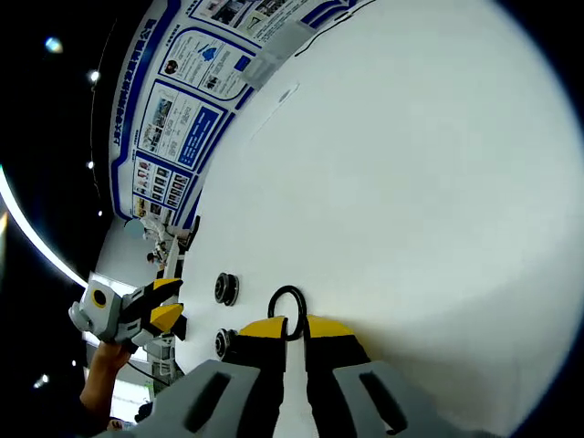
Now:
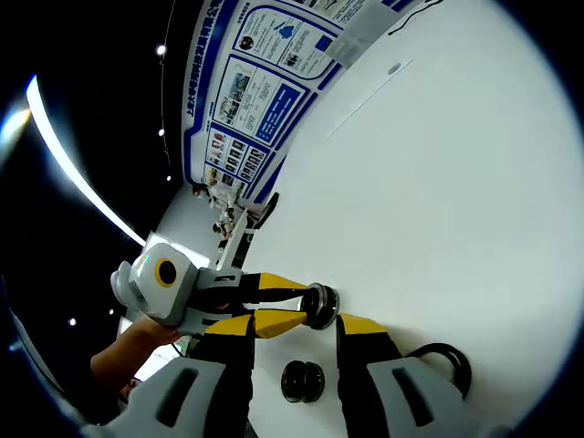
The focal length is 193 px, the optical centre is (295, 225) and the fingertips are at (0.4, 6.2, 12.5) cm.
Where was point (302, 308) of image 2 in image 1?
[215, 294]
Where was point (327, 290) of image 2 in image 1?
[229, 276]
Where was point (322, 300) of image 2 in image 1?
[226, 283]
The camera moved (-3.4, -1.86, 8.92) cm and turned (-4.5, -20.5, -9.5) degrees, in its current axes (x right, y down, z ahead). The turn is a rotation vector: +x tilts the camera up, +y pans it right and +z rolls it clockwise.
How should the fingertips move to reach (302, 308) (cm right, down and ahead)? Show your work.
In image 1: (215, 294)
Lens distortion: significant, but it mostly cancels in the depth
Without the rotation = (215, 294) rotated by (4.5, 20.5, 9.5) degrees = (281, 265)
Shift in y = 265 − 308 = -43 px
Pixels from centre = 265 − 225 = 40 px
Depth = (focal length × move down − pixels from centre × move ahead) ÷ shift = (193 × (-1.86) − 40 × 8.92) ÷ (-43) = (-358.98 − 356.8) ÷ (-43) = -715.78 ÷ (-43) = 16.6 cm
Right of the camera ≈ 0.6 cm
Down from the camera ≈ 7.7 cm
Offset = (right, down, depth) − fingertips = (0.6, 7.7, 16.6) − (0.4, 6.2, 12.5) = (0.2, 1.5, 4.1) cm
Between the fingers? no
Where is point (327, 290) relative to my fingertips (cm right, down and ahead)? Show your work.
In image 1: (229, 276)
Lens distortion: small
Without the rotation = (229, 276) rotated by (4.5, 20.5, 9.5) degrees = (295, 252)
Shift in y = 252 − 290 = -38 px
Pixels from centre = 252 − 225 = 27 px
Depth = (focal length × move down − pixels from centre × move ahead) ÷ shift = (193 × (-1.86) − 27 × 8.92) ÷ (-38) = (-358.98 − 240.84) ÷ (-38) = -599.82 ÷ (-38) = 15.8 cm
Right of the camera ≈ 2.7 cm
Down from the camera ≈ 5.6 cm
Offset = (right, down, depth) − fingertips = (2.7, 5.6, 15.8) − (0.4, 6.2, 12.5) = (2.3, -0.6, 3.3) cm
Between the fingers? no
